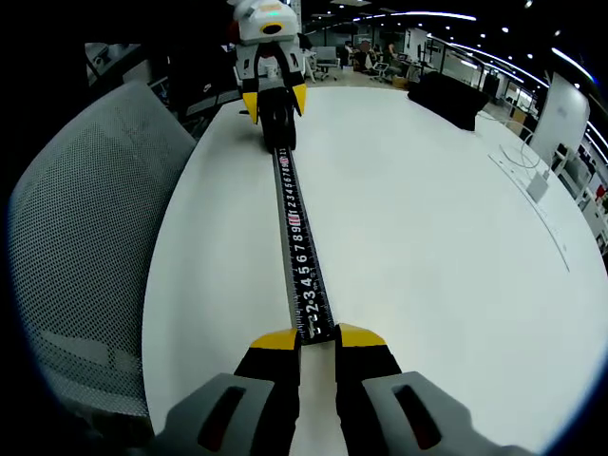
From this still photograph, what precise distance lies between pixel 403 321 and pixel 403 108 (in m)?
0.501

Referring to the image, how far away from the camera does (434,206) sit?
0.199 metres

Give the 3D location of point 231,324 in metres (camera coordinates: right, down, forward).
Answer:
(-0.061, 0.070, 0.134)

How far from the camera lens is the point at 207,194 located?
0.733ft

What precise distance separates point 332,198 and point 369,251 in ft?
0.234

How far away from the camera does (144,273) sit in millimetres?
178

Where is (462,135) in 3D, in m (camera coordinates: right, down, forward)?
(0.360, -0.232, 0.340)

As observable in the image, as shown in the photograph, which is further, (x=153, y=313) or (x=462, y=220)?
(x=462, y=220)

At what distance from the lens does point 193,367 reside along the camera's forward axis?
110 mm

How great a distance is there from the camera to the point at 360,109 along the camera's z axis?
38.0 cm

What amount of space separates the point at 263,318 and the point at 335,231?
0.098m

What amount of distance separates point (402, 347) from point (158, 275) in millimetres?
228

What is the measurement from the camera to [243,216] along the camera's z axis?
0.649 feet

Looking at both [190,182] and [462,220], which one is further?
[190,182]

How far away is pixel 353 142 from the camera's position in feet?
0.920

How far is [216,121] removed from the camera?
1.289 feet

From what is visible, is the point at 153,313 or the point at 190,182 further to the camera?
the point at 190,182
